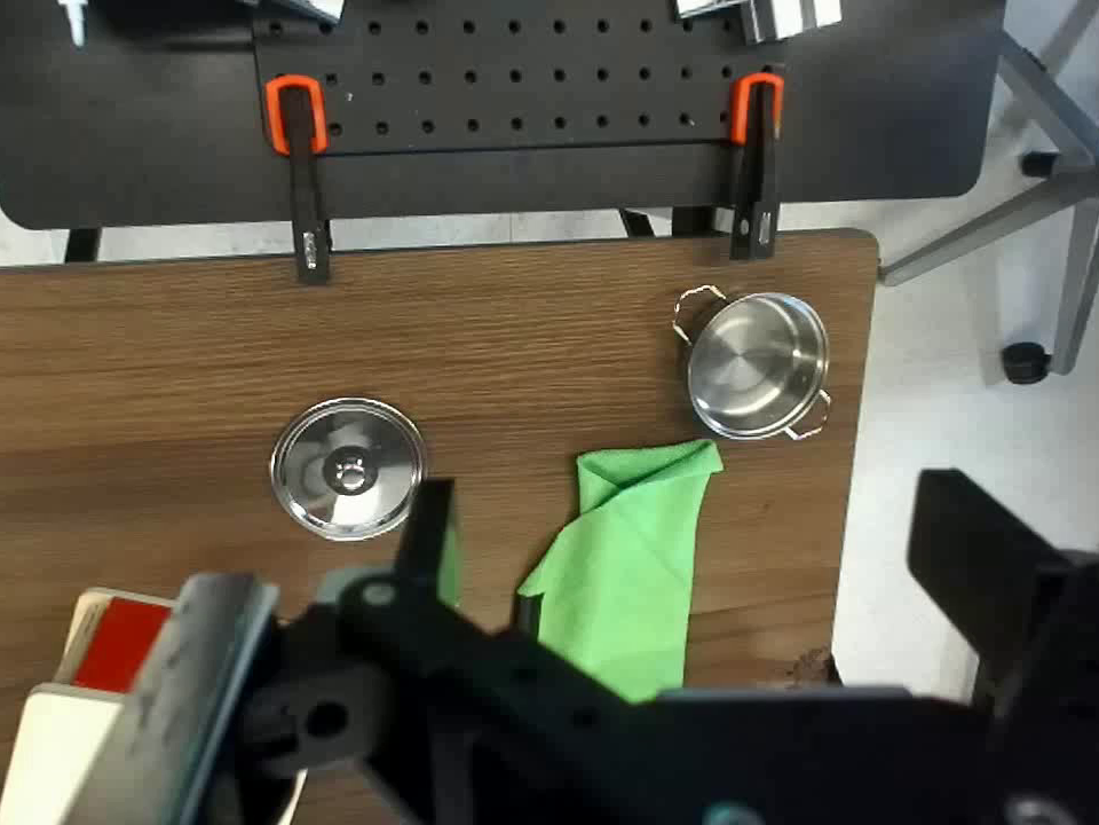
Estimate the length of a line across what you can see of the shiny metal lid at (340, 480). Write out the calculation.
Actual size ≈ 9.5 cm
Endpoints: (318, 533), (375, 400)
Apparent size = sqrt((375 - 318)^2 + (533 - 400)^2) = 145 px
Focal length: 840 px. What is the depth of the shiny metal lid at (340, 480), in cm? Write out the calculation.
Distance from the camera = focal length * actual size / apparent size = 840 * 9.5 / 145 = 55.0 cm
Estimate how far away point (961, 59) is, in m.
0.523
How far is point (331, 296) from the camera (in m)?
0.495
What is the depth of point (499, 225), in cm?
107.9
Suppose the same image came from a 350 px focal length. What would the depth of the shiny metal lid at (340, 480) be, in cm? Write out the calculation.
Distance from the camera = focal length * actual size / apparent size = 350 * 9.5 / 145 = 22.9 cm
